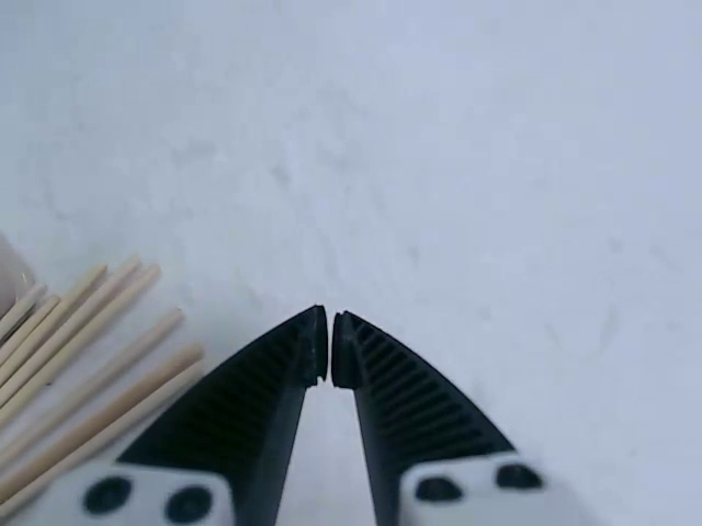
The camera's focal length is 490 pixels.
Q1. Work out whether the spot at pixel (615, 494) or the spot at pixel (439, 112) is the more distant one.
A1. The spot at pixel (439, 112)

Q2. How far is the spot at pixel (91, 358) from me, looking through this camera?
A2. About 21.6 centimeters

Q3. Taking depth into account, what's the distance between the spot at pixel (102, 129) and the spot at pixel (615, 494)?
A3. About 27.1 centimeters

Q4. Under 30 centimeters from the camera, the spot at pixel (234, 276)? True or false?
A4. True

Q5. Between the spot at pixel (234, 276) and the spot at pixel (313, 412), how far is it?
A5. About 6.7 centimeters

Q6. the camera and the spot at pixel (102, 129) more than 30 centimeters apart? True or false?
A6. False

